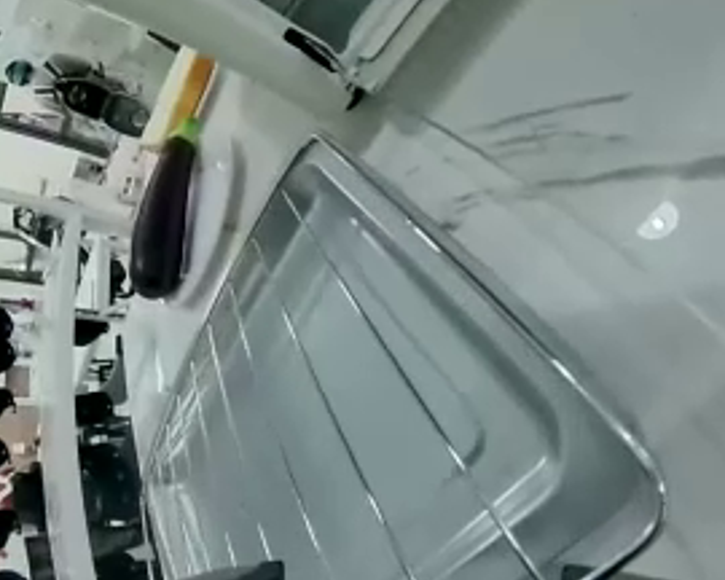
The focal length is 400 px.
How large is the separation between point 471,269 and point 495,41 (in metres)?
0.105

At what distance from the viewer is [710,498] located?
0.076 m

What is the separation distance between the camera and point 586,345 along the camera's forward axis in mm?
112

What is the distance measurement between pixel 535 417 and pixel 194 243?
12.01 inches

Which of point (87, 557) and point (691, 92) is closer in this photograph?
point (691, 92)

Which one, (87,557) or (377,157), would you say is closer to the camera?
(377,157)

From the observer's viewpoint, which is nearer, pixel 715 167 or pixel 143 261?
pixel 715 167

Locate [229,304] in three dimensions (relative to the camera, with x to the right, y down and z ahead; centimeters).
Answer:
(-8.6, 0.8, 26.3)

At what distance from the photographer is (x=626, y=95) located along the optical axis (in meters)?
0.119

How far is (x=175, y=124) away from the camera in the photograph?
0.395m

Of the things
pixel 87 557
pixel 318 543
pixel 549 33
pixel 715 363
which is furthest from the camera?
pixel 87 557

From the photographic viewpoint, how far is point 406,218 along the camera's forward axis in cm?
17.7

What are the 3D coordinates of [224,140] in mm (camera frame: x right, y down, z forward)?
(-115, -125, 337)

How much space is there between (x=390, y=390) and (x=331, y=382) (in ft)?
0.125

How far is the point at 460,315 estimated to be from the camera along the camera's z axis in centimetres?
14.7

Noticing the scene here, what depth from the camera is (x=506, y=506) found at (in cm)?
11.6

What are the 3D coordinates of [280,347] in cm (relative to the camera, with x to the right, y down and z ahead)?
(-4.6, 3.1, 22.6)

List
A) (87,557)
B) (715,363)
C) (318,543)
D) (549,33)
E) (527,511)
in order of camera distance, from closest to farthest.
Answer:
1. (715,363)
2. (527,511)
3. (549,33)
4. (318,543)
5. (87,557)

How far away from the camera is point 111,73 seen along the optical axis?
3110 millimetres

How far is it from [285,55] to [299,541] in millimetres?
229

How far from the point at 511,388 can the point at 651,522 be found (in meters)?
0.061

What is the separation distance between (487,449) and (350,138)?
17.2cm

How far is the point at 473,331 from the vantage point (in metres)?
0.141
